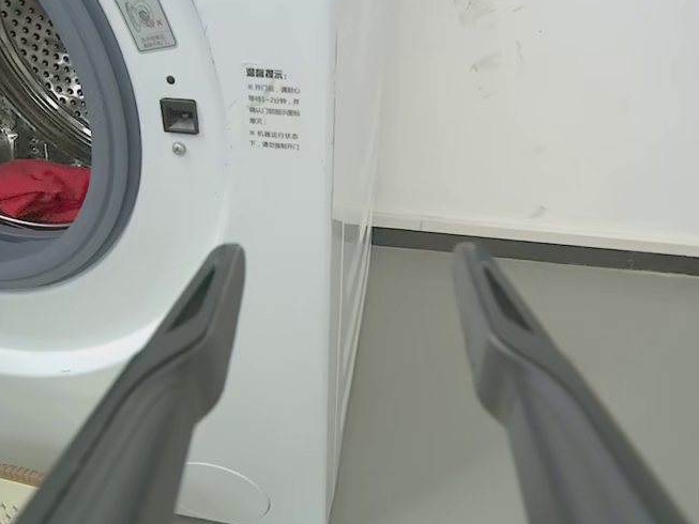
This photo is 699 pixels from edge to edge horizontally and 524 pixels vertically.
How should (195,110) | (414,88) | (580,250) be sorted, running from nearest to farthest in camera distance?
(195,110) → (414,88) → (580,250)

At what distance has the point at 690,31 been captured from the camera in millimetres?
755

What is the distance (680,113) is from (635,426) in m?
0.488

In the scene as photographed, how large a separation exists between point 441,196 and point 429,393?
0.381 m

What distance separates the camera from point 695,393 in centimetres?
77.5

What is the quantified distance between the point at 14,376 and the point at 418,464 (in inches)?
18.23

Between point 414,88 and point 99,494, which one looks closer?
point 99,494

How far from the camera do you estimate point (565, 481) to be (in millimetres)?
69

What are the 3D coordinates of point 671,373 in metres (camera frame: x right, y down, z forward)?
(0.483, 0.167, 0.804)

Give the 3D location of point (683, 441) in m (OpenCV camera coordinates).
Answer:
(0.441, 0.236, 0.710)

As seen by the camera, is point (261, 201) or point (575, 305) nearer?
point (261, 201)

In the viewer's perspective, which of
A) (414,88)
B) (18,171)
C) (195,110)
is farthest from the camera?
(414,88)

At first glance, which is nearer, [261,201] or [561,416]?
[561,416]

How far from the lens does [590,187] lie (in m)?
0.922

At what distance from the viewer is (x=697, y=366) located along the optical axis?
0.820m

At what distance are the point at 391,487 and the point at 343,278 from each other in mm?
344

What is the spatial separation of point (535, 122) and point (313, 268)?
2.162 feet

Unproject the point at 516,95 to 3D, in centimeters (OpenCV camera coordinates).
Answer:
(27.2, -27.4, 85.2)

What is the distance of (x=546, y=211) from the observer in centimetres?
96.3

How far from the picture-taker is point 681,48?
770 millimetres

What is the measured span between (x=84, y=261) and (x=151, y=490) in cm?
38.3

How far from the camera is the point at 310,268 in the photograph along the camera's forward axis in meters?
0.356

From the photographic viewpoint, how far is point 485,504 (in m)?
0.639
